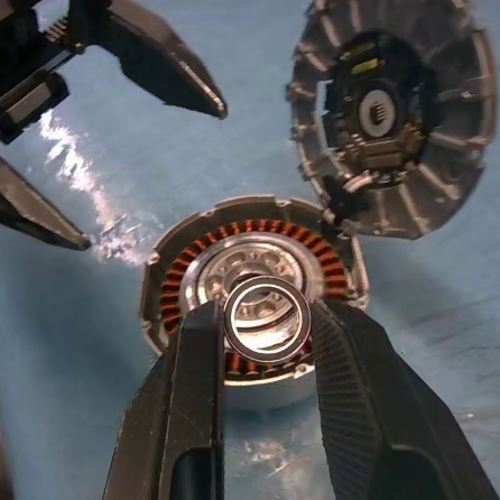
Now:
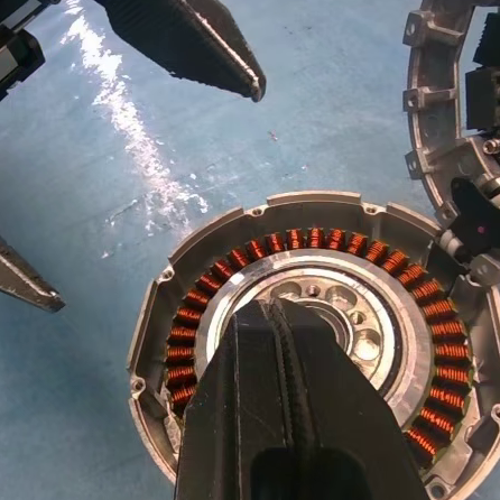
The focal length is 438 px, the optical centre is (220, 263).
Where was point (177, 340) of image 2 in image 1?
[166, 299]
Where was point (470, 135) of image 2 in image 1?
[328, 151]
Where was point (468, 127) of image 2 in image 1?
[327, 146]
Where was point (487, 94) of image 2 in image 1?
[332, 127]
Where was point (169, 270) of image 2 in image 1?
[155, 256]
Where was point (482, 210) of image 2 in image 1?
[340, 193]
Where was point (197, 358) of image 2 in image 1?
[181, 303]
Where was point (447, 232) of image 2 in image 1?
[327, 210]
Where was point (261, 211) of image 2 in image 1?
[212, 212]
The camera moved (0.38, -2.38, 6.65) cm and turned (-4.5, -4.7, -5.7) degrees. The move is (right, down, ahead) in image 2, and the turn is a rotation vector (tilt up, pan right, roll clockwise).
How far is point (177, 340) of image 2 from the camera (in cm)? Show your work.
Match in image 1: (166, 299)
Lens distortion: small
Corrected for the turn = (166, 299) rotated by (4.5, 4.7, 5.7) degrees = (201, 261)
Shift in y = 261 - 340 = -79 px
Pixels from centre = 261 - 263 = -2 px
Depth = (focal length * move down - pixels from centre * move ahead) / shift = (438 * (-2.38) - (-2) * 6.65) / (-79) = (-1042.44 - (-13.3)) / (-79) = -1029.14 / (-79) = 13.0 cm
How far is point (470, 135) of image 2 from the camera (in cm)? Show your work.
Match in image 1: (328, 151)
Lens distortion: small
Corrected for the turn = (328, 151) rotated by (4.5, 4.7, 5.7) degrees = (383, 124)
Shift in x = 383 - 470 = -87 px
Pixels from centre = 383 - 220 = 163 px
Depth = (focal length * move right - pixels from centre * move ahead) / shift = (438 * 0.38 - 163 * 6.65) / (-87) = (166.44 - 1083.95) / (-87) = -917.51 / (-87) = 10.5 cm
